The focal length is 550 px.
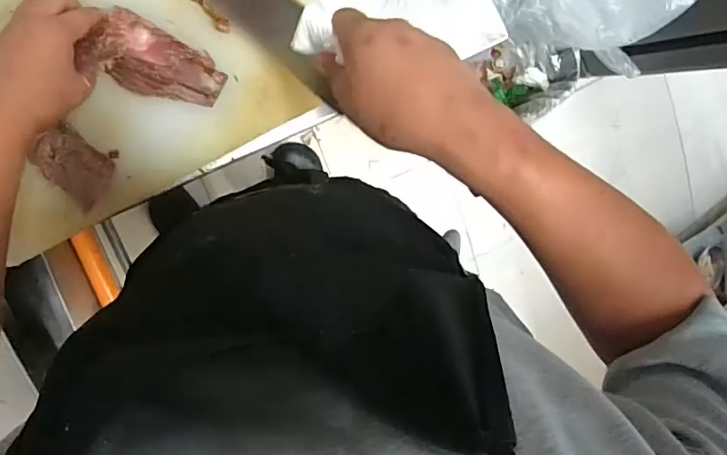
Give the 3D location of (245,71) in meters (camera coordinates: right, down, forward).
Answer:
(-0.096, -0.131, 0.440)

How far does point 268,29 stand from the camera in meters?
0.420

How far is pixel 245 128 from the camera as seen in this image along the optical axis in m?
0.454

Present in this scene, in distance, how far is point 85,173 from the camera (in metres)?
0.412

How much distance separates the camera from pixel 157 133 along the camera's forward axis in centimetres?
43.0

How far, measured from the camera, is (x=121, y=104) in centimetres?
42.0

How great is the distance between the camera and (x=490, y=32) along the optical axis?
1.720 feet

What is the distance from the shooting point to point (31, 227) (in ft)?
1.374

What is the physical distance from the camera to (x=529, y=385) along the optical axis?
226mm

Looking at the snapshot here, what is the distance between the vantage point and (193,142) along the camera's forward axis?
0.440 m
